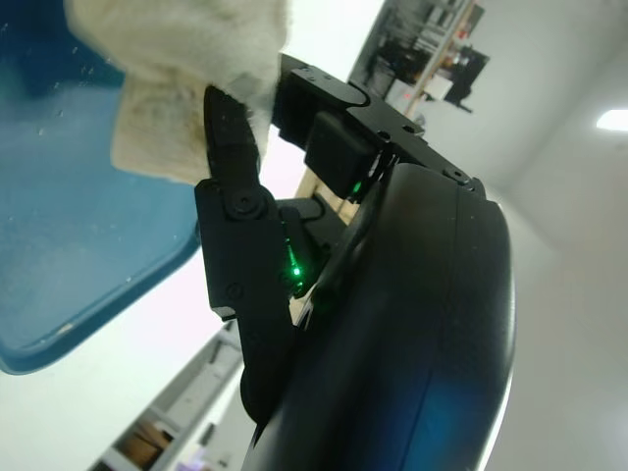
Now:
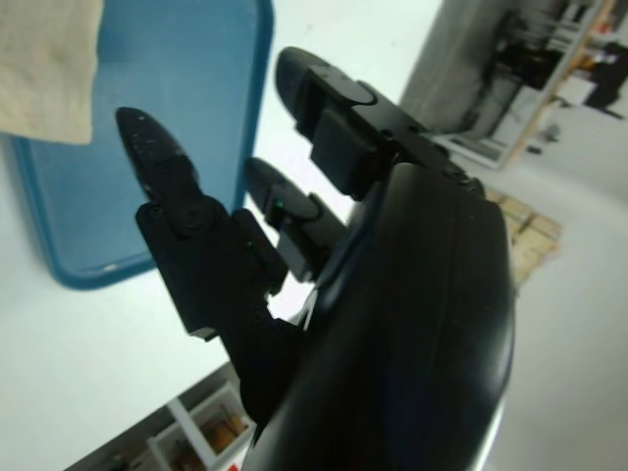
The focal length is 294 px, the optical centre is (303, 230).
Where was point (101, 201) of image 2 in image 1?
[62, 251]
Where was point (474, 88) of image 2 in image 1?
[361, 78]
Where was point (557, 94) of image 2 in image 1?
[425, 90]
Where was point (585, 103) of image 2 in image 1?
[445, 98]
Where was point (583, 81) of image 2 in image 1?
[445, 80]
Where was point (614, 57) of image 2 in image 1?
[468, 59]
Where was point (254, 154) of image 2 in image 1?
hidden
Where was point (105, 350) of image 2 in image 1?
[50, 423]
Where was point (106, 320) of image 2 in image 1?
[53, 390]
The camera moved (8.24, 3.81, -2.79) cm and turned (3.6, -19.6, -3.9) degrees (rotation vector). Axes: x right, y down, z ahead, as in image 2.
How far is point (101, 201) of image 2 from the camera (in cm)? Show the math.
Match in image 1: (62, 251)
Lens distortion: small
Corrected for the turn = (62, 251) rotated by (-3.6, 19.6, 3.9) degrees = (196, 254)
Disparity in x = 196 − 101 = 95 px
Pixels from centre = 196 − 303 = -107 px
Depth = (focal length × move right − pixels from centre × move ahead) / disparity = (294 × 8.24 − (-107) × (-2.79)) / 95 = (2422.56 − 298.53) / 95 = 2124.03 / 95 = 22.4 cm
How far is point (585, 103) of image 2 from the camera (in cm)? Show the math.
Match in image 1: (445, 98)
Lens distortion: too large to triangulate
Estimated depth ≈ 270.3 cm
